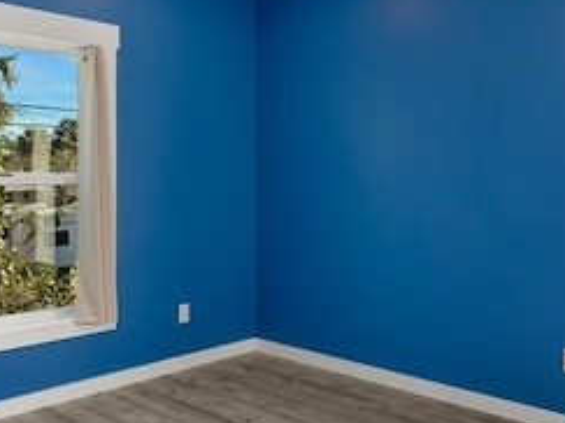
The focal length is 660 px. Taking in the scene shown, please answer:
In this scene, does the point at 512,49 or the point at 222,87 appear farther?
the point at 222,87

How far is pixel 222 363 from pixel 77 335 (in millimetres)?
1096

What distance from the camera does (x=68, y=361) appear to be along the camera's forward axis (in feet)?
13.4

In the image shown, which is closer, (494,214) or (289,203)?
(494,214)

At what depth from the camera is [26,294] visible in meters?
4.10

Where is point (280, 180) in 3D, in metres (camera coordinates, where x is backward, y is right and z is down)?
(-4.91, -0.01, -0.24)

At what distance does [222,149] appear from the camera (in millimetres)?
4842

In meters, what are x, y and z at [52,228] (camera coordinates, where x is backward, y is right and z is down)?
(-4.17, -1.40, 0.09)

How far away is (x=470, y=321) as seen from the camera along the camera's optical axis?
3.80 meters

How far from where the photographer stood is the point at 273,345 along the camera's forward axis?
500cm

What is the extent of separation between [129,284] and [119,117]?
1.06 meters

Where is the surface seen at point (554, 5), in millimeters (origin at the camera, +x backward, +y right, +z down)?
(-3331, 1430, -1082)

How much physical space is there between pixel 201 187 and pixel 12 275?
52.6 inches

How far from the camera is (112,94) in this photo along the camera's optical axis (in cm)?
416

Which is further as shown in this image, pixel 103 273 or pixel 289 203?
pixel 289 203

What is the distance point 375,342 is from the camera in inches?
171

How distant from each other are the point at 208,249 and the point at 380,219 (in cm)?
128

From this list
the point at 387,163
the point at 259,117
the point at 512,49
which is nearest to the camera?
the point at 512,49

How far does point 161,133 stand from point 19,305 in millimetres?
1359

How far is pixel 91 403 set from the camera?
4.01 m

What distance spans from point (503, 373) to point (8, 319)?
284 centimetres

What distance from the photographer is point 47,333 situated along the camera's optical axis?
13.0 ft

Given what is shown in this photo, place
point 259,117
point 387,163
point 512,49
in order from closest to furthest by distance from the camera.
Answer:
point 512,49 → point 387,163 → point 259,117
